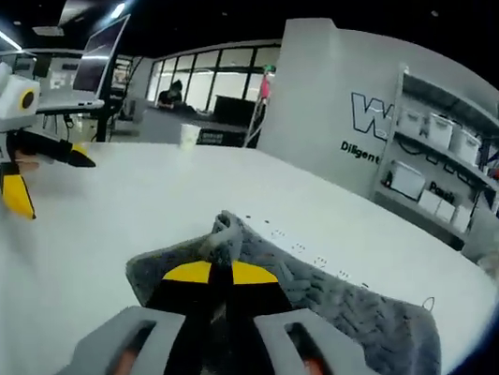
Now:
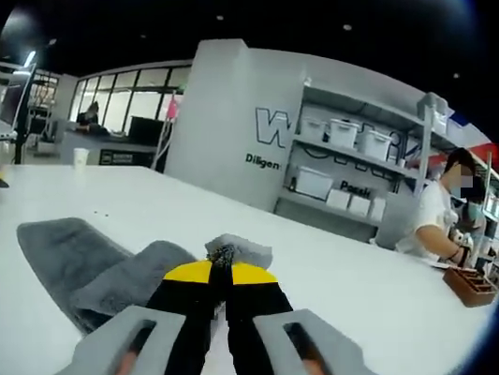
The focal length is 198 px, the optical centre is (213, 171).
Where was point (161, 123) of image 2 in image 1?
[251, 103]
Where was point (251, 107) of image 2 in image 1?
[346, 91]
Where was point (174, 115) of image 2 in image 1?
[267, 95]
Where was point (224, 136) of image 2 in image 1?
[319, 120]
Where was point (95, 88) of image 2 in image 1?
[174, 69]
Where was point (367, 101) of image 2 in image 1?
[459, 97]
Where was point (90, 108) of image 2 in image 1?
[172, 86]
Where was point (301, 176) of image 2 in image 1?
[398, 172]
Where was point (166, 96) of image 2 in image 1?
[253, 76]
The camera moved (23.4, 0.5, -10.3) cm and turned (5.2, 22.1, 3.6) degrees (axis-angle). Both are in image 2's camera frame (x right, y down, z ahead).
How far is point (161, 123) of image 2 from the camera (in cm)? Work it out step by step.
Match in image 1: (251, 103)
Lens distortion: small
Without the rotation = (251, 103) rotated by (-5.2, -22.1, -3.6) degrees = (170, 123)
Disparity in x = 170 - 161 = 9 px, too small to triangulate
Depth ~ 343.7 cm
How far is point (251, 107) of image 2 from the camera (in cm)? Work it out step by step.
Match in image 1: (346, 91)
Lens distortion: too large to triangulate
Depth ~ 255.7 cm
